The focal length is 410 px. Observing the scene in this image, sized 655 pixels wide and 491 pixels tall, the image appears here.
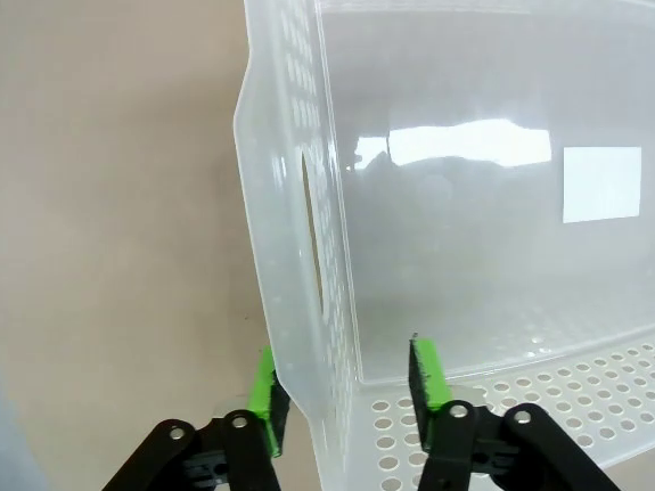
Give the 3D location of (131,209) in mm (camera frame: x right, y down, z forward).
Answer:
(-90, -16, 174)

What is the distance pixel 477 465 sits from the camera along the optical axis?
93 millimetres

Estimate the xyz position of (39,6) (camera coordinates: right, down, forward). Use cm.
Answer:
(-14.7, -12.0, 14.6)

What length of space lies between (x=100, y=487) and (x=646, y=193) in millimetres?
389

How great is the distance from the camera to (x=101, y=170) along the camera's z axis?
170 millimetres

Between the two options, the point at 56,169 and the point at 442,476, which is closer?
the point at 442,476

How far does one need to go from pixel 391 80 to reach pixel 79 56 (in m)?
0.144

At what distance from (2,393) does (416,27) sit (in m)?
0.333

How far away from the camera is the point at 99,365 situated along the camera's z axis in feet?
0.653

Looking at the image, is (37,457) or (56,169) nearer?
(56,169)

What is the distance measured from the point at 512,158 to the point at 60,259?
223 millimetres

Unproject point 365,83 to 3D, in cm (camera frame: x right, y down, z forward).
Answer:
(1.5, -6.5, 15.8)

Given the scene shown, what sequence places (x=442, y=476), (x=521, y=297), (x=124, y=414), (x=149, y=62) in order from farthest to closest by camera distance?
(x=124, y=414) > (x=521, y=297) > (x=149, y=62) > (x=442, y=476)

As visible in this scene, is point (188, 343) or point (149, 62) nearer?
point (149, 62)

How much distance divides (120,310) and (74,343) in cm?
4.3

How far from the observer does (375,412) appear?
0.586ft

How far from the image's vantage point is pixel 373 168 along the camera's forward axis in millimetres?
167

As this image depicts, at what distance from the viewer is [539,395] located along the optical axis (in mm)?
172

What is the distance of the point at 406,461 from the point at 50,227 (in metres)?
0.200

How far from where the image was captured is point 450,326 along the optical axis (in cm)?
18.6

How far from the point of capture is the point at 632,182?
0.539 feet

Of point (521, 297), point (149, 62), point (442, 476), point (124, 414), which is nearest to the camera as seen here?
point (442, 476)

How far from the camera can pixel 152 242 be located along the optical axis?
179 mm
